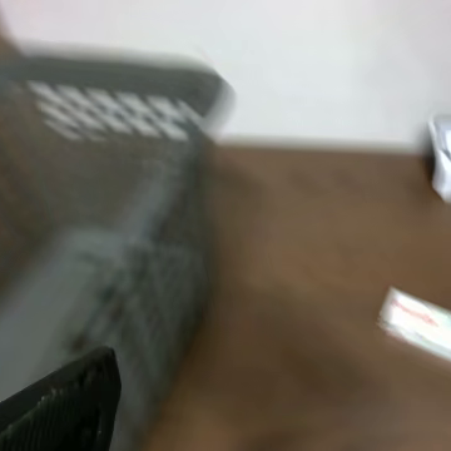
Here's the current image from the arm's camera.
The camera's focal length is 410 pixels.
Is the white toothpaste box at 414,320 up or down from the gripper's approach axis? down
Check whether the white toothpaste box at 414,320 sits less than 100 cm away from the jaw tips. yes
